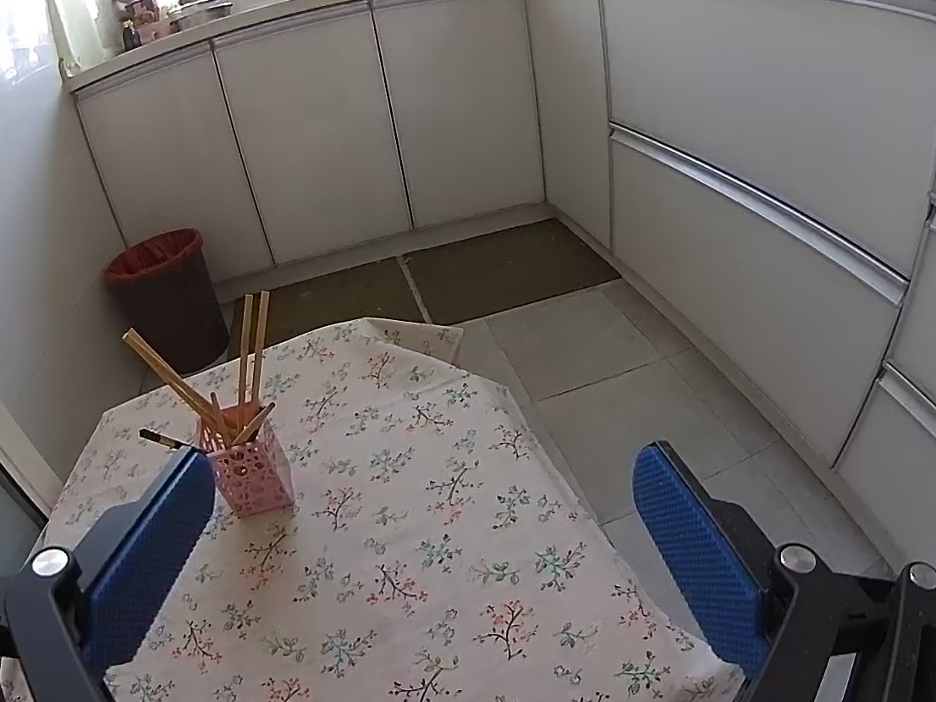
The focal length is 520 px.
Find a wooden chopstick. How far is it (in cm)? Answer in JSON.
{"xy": [262, 310], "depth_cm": 51.8}
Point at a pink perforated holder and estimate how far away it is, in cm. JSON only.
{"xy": [253, 474], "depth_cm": 49.3}
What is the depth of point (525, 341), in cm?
112.1
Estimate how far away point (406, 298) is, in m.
1.342
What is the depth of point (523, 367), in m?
1.052
